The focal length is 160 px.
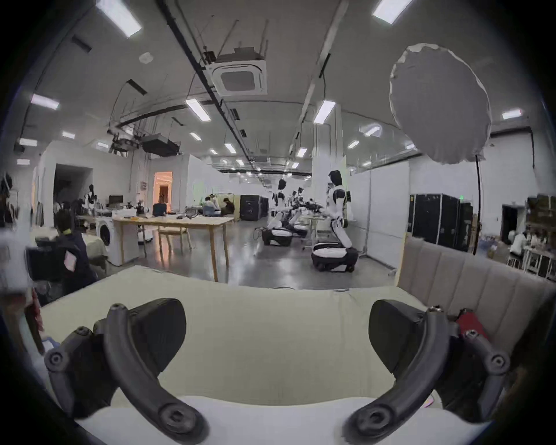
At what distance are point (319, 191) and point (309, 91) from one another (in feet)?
11.03

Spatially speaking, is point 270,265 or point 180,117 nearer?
point 270,265

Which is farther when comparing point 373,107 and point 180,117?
point 180,117

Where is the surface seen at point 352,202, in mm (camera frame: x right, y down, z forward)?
(1755, -470, 3581)

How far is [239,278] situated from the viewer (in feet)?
6.77

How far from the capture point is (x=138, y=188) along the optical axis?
5.48 m

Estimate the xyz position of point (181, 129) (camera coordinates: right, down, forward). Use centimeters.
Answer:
(-514.7, -498.7, 687.3)

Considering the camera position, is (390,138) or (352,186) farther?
(390,138)

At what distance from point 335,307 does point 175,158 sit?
787.4 cm

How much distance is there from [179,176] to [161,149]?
143.2cm

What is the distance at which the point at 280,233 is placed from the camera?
146.53 inches

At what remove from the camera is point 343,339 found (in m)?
0.51

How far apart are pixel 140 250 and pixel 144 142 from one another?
472.5 centimetres

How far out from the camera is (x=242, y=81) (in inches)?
89.29

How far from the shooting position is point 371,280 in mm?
1956

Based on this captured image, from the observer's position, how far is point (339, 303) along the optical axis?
0.78 meters

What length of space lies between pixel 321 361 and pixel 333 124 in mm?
6865

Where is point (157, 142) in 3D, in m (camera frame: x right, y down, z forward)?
(-4.647, -3.071, 4.714)

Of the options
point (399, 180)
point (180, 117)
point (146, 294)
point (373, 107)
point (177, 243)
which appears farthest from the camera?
point (180, 117)

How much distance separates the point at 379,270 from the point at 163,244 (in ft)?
14.64

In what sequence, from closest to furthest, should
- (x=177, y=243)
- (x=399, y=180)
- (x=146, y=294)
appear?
(x=146, y=294) → (x=399, y=180) → (x=177, y=243)

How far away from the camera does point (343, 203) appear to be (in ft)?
7.32

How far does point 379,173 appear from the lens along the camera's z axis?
2607 mm
